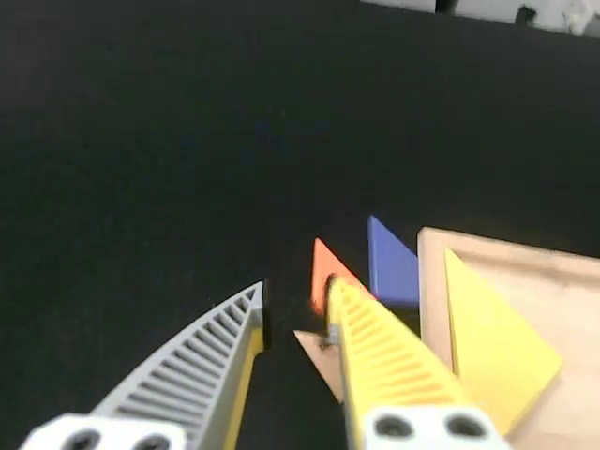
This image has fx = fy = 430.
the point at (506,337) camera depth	19.0 centimetres
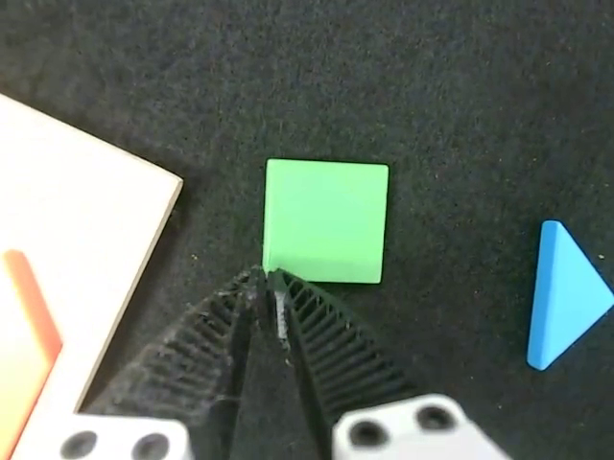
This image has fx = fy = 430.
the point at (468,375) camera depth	14.8 centimetres
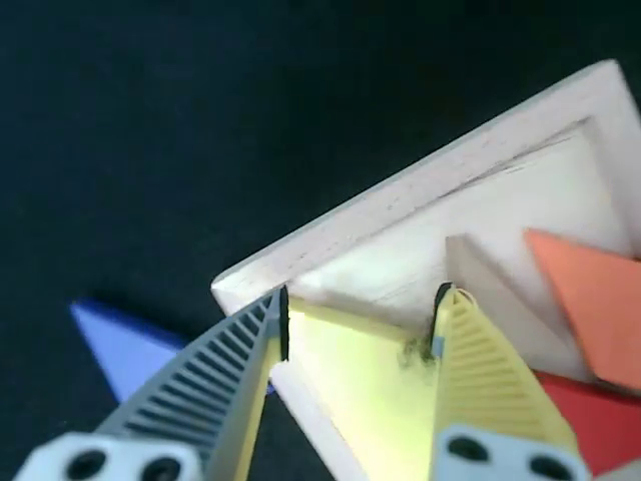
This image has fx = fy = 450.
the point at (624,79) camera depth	11.3 centimetres
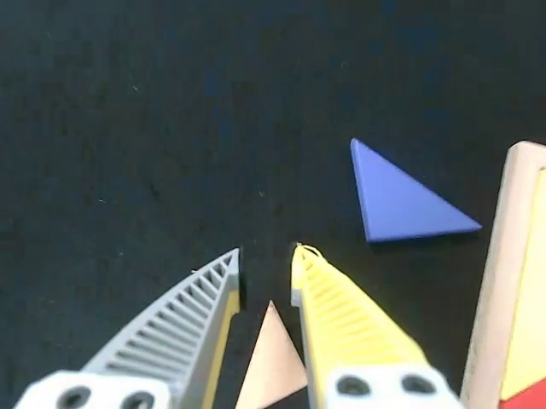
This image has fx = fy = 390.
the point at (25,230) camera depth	17.4 centimetres
